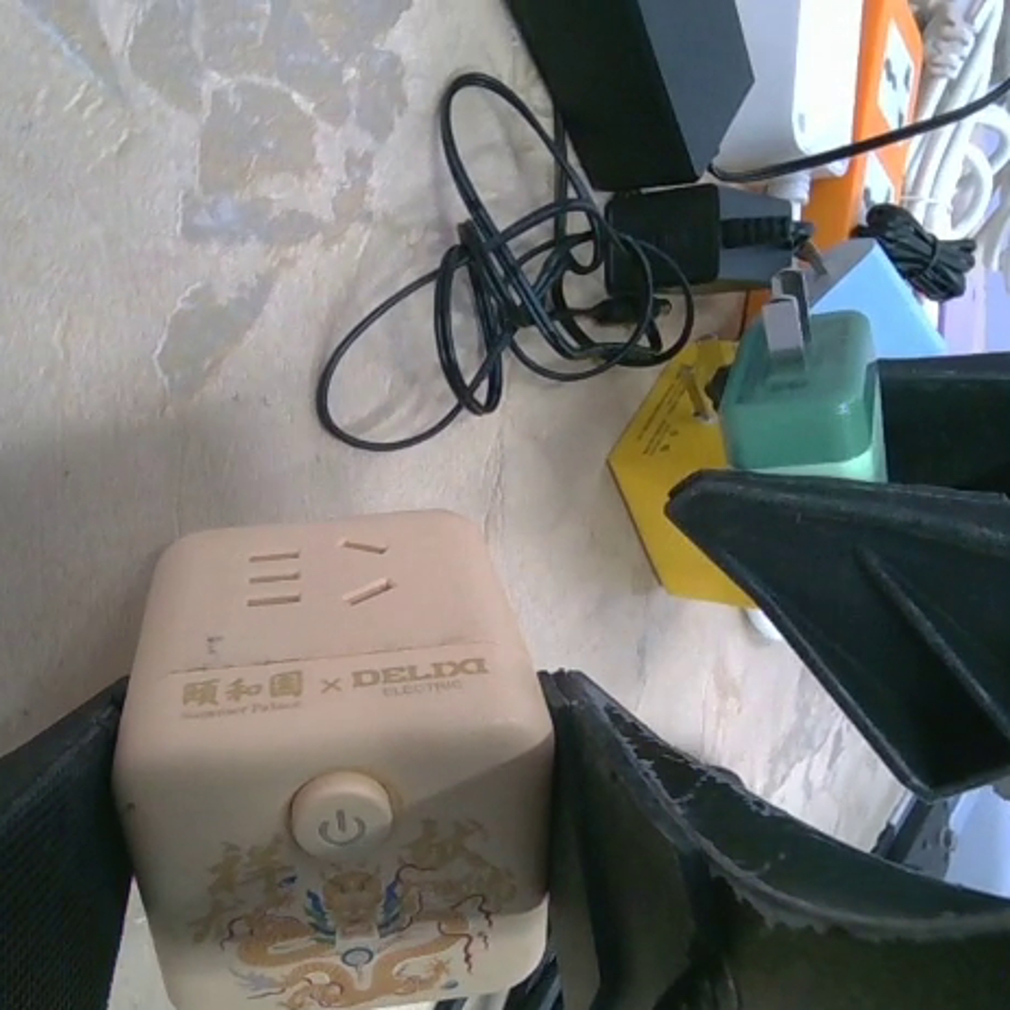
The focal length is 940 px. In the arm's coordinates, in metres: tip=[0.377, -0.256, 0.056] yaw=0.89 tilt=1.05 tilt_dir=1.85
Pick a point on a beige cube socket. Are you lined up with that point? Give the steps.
Beige cube socket: at (334, 764)
Going straight down, the gripper lands at: (358, 685)
Gap right in the image: about -0.027 m
Gap up in the image: about -0.002 m
Image right, in the arm's axes = (cos(yaw), sin(yaw)) = (cos(0.89), sin(0.89)) = (0.629, 0.777)
Image up, in the arm's axes = (-sin(yaw), cos(yaw)) = (-0.777, 0.629)
Move = gap right * image right + gap up * image up = -0.027 * (0.629, 0.777) + (-0.002) * (-0.777, 0.629) = (-0.015, -0.022) m
New position = tip + move = (0.377, -0.256) + (-0.015, -0.022) = (0.362, -0.278) m
Distance to move = sqrt((-0.015)^2 + (-0.022)^2) = 0.027 m
Lined up (within 0.02 m)? 0.027 >= 0.02, so no
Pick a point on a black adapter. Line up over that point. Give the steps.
Black adapter: at (725, 230)
Going straight down, the gripper lands at: (358, 685)
Gap right in the image: about 0.137 m
Gap up in the image: about 0.099 m
Image right, in the arm's axes = (cos(yaw), sin(yaw)) = (cos(0.89), sin(0.89)) = (0.629, 0.777)
Image up, in the arm's axes = (-sin(yaw), cos(yaw)) = (-0.777, 0.629)
Move = gap right * image right + gap up * image up = 0.137 * (0.629, 0.777) + 0.099 * (-0.777, 0.629) = (0.009, 0.169) m
New position = tip + move = (0.377, -0.256) + (0.009, 0.169) = (0.386, -0.087) m
Distance to move = sqrt(0.009^2 + 0.169^2) = 0.169 m
Already lined up (within 0.02 m)? 0.169 >= 0.02, so no
